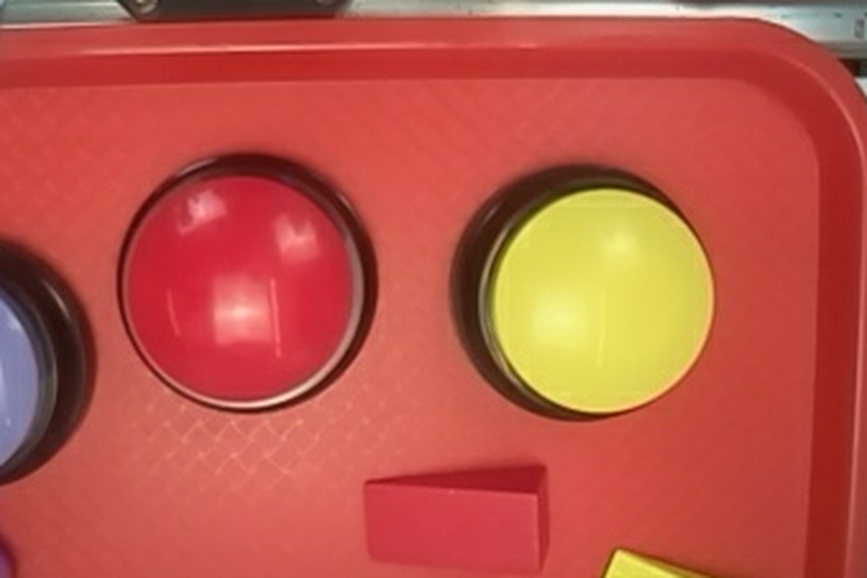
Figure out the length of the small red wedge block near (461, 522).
roughly 2.4 inches
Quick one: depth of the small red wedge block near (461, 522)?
roughly 11.0 inches
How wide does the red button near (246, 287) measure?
roughly 3.2 inches
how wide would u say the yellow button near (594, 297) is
roughly 2.7 inches
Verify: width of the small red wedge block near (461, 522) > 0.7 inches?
yes
